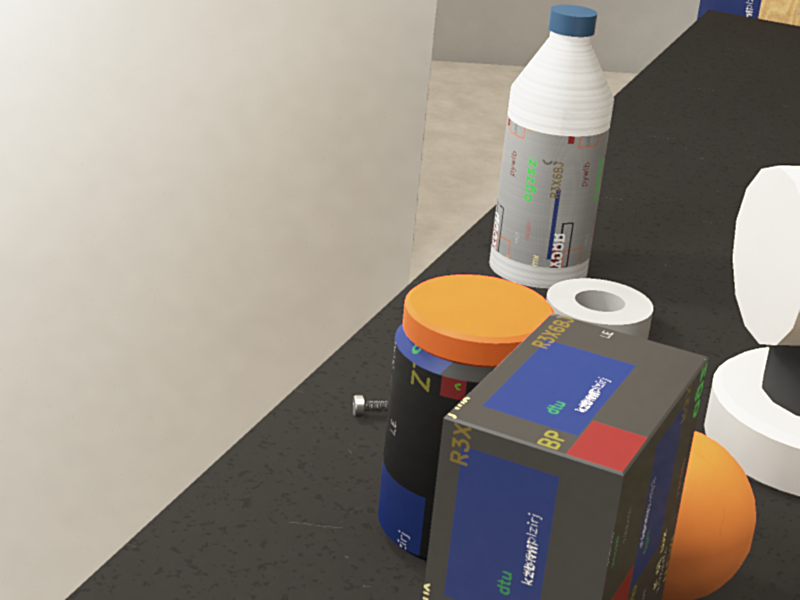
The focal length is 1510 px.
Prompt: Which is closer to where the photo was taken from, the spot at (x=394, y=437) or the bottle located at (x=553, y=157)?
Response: the spot at (x=394, y=437)

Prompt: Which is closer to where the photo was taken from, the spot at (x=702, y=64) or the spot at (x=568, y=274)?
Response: the spot at (x=568, y=274)

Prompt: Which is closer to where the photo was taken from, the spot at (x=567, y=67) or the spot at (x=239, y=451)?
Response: the spot at (x=239, y=451)

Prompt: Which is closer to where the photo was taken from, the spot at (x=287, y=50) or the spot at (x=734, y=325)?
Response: the spot at (x=734, y=325)

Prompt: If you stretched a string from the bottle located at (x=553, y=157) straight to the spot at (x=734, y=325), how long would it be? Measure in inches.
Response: 6.3 inches

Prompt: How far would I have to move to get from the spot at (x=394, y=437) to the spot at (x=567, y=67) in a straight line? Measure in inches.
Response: 13.8 inches

